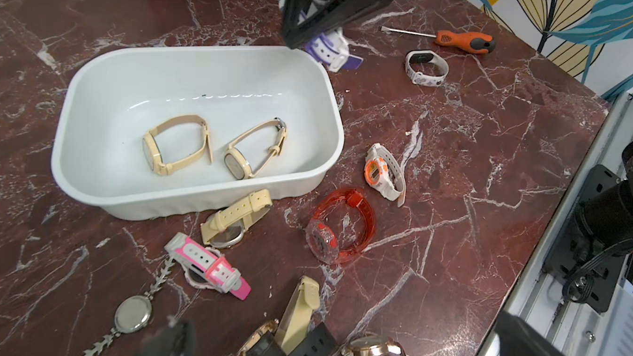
Which is safer from a crop that removes the top part of the photo, the beige watch at [159, 167] or the pink watch at [200, 259]?
Answer:
the pink watch
If a hand at the photo's centre retreats from the pink watch at [200, 259], does it go left or right?
Answer:
right
Suppose the pink watch at [200, 259] is slid to the right in the camera's view while the gripper stays still. Relative to the gripper, is the pink watch at [200, 259] moving toward it or away from it?
Answer:
toward it
